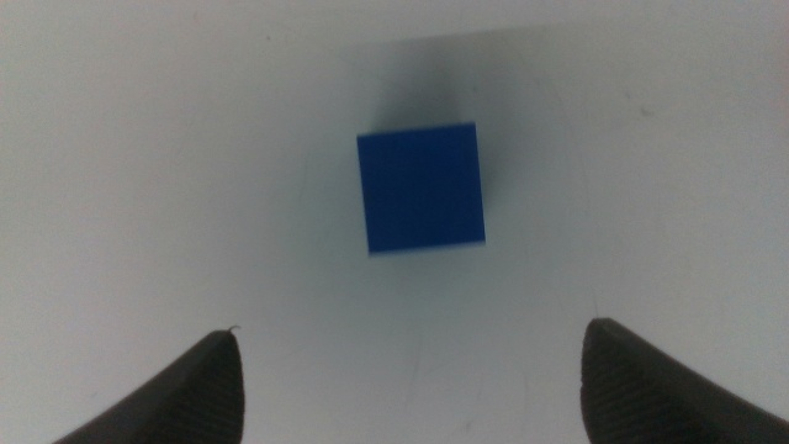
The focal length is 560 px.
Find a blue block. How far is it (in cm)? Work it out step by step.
Pixel: (417, 162)
Endpoints: (362, 194), (479, 182)
Apparent size = √((479 - 362)² + (194 - 182)²) = 118 px
Actual size ≈ 4.9 cm
Depth = focal length × actual size / apparent size = 560 × 4.9 / 118 = 23.3 cm
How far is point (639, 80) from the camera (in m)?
0.271
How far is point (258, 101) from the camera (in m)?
0.277
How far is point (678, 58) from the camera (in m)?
0.270
